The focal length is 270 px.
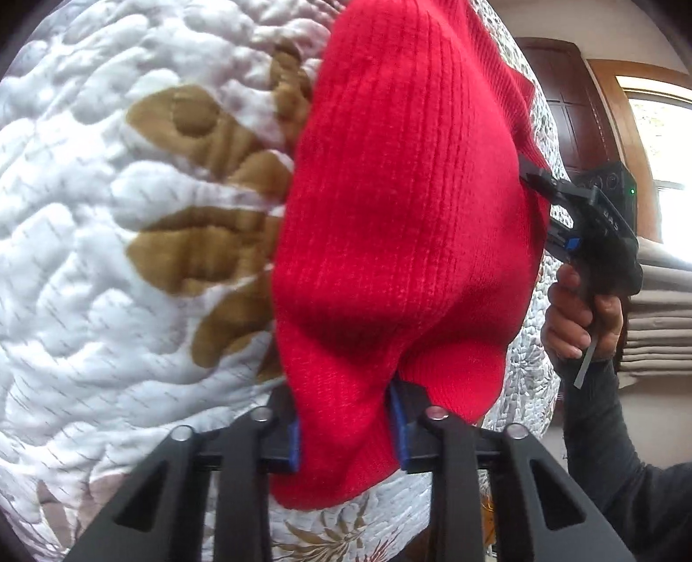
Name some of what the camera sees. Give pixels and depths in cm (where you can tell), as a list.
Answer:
- small red knit garment (410,239): 7.0 cm
- quilted bedspread (92,266)
- bright window (671,138)
- dark wooden door (565,107)

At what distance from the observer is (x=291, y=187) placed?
80 mm

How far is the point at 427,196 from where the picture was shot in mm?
68

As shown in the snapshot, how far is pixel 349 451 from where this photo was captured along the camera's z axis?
78 mm

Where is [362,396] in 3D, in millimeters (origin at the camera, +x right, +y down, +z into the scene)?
(5, 37, 82)

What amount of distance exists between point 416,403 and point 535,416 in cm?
61.4

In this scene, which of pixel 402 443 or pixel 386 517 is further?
pixel 386 517

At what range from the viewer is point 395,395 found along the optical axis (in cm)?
8.9

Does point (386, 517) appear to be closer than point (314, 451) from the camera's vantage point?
No

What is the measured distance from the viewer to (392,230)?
0.069 metres

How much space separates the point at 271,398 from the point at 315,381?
23mm

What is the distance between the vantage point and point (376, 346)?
3.10 inches

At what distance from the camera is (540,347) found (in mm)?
415

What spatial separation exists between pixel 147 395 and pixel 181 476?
29 millimetres

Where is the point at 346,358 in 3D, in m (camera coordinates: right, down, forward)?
(0.000, 0.023, 0.079)

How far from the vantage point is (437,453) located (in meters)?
0.060

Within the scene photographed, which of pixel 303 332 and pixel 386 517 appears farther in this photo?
pixel 386 517

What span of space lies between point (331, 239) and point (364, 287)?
1.5 cm
